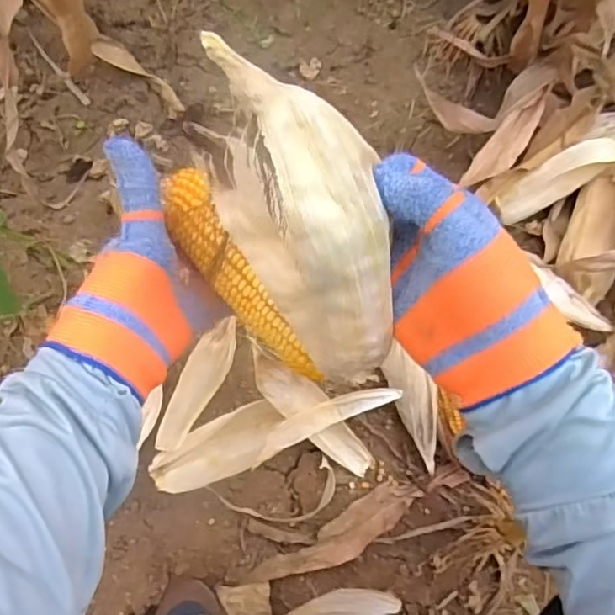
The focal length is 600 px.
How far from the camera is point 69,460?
27.1cm

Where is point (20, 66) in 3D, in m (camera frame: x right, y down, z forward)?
(-0.452, -0.376, 0.934)

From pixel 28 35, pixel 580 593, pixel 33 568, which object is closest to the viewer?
pixel 33 568

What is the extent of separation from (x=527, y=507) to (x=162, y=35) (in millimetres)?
945

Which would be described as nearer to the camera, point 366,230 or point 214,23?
point 366,230

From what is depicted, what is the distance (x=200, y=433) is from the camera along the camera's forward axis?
70.0 cm

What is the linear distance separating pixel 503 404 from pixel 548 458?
3.0 centimetres

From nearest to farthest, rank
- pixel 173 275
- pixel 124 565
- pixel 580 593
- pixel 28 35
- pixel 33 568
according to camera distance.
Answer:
pixel 33 568 < pixel 580 593 < pixel 173 275 < pixel 124 565 < pixel 28 35

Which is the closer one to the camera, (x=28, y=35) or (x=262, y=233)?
(x=262, y=233)

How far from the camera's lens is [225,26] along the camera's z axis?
98.6 centimetres

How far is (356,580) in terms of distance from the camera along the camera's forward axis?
681mm

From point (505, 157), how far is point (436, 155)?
0.122 meters

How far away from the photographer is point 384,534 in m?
0.681

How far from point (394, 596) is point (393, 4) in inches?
34.89

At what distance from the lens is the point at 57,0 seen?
651mm

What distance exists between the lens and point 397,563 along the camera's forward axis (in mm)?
701

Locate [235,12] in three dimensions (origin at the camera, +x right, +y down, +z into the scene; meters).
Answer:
(-0.119, -0.474, 1.002)

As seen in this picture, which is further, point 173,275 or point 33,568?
point 173,275

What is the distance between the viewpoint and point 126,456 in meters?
0.297

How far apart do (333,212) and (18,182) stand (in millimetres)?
787

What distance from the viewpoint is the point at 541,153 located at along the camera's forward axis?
811 mm

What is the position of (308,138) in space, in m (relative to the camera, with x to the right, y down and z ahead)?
(-0.001, -0.072, 0.264)

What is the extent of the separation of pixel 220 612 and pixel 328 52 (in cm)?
82.3
